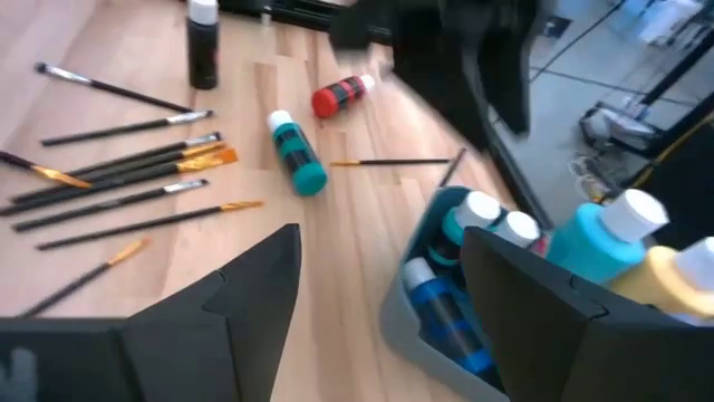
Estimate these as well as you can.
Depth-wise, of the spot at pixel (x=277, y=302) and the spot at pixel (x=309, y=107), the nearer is the spot at pixel (x=277, y=302).
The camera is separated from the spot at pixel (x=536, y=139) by 234 cm.
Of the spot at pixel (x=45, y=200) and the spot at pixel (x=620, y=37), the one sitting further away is the spot at pixel (x=620, y=37).
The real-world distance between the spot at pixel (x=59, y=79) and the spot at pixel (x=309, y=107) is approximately 26 cm.
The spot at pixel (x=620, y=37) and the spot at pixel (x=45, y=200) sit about 578 cm from each other.
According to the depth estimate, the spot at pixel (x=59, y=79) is 36 cm from the camera.
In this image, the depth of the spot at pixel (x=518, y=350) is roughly 8 cm.
